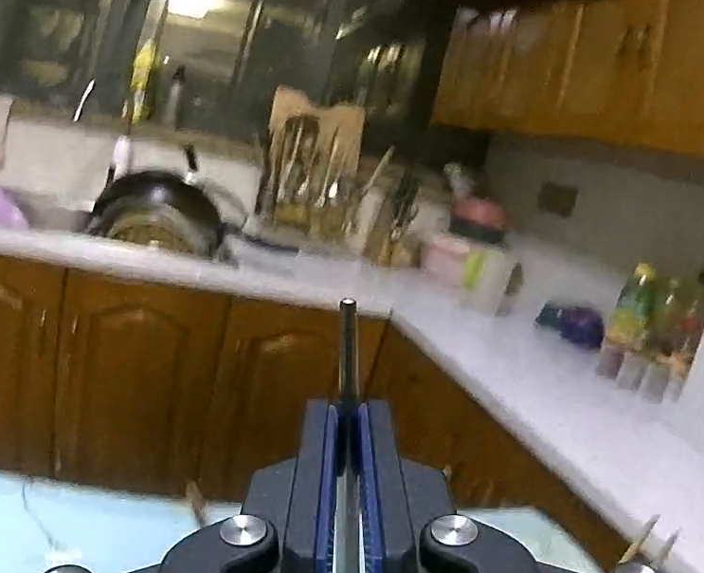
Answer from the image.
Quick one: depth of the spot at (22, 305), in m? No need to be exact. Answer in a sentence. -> The z-distance from the camera to the spot at (22, 305) is 1.06 m.
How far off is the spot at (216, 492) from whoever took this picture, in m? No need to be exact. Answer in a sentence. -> The spot at (216, 492) sits 1.31 m from the camera.
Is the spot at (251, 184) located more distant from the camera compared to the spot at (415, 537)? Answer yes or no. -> yes
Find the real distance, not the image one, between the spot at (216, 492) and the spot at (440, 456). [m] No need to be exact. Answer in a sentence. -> The straight-line distance between the spot at (216, 492) and the spot at (440, 456) is 0.59 m.
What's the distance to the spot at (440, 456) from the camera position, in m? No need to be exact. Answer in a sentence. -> In camera coordinates, the spot at (440, 456) has a depth of 1.03 m.
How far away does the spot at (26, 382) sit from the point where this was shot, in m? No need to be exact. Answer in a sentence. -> In this image, the depth of the spot at (26, 382) is roughly 1.10 m.
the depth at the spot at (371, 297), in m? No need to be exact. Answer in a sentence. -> The spot at (371, 297) appears at a camera distance of 1.31 m.
